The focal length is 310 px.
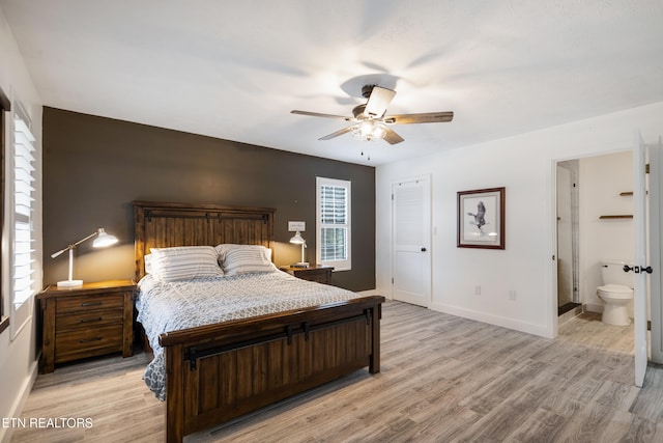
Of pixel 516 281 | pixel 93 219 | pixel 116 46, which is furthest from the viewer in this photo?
pixel 516 281

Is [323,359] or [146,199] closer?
[323,359]

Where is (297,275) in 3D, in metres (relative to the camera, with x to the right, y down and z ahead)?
(-0.46, 0.73, 4.18)

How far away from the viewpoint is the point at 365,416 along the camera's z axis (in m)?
2.09

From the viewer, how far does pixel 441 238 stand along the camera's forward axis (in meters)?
4.71

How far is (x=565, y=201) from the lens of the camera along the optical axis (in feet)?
15.4

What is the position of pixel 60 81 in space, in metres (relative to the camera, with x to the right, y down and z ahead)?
(-2.21, -1.14, 2.53)

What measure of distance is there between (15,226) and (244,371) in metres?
1.78

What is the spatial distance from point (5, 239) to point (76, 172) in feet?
5.49

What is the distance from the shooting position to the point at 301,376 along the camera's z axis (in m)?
2.29

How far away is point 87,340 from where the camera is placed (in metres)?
2.83

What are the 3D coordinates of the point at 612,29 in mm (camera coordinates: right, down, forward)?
(1664, -1134, 1831)

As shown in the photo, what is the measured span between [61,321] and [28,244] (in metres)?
0.80

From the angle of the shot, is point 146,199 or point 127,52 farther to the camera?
point 146,199

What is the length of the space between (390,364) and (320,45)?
8.81 ft

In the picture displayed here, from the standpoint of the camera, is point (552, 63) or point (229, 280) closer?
point (552, 63)

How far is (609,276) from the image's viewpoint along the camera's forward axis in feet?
14.3

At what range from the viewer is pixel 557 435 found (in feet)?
6.28

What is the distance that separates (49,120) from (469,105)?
13.5ft

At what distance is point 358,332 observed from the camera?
8.61ft

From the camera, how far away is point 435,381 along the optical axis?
257 centimetres

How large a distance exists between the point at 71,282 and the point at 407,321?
381 cm

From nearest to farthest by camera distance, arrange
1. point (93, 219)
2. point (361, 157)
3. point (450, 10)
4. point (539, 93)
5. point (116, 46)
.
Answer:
point (450, 10) < point (116, 46) < point (539, 93) < point (93, 219) < point (361, 157)
